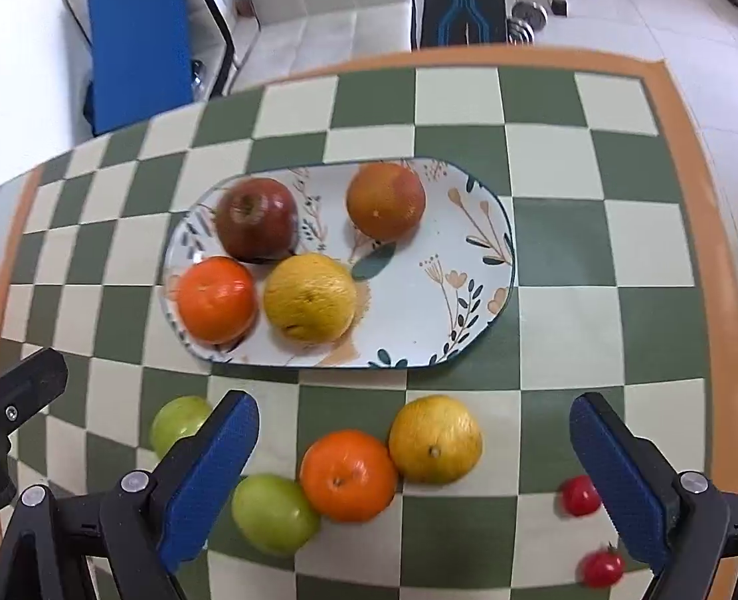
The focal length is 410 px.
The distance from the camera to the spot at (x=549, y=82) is 32.3 cm.
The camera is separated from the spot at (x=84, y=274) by 37.6 cm.
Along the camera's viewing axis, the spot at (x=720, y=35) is 107.3 cm out.
